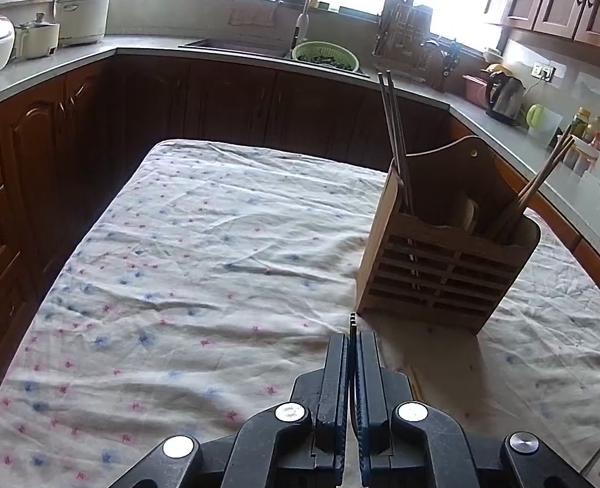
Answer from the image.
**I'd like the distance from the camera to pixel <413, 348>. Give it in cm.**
32.3 cm

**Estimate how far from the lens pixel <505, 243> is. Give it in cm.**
31.9 cm

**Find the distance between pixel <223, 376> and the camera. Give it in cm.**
26.6 cm

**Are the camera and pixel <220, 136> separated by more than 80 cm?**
yes

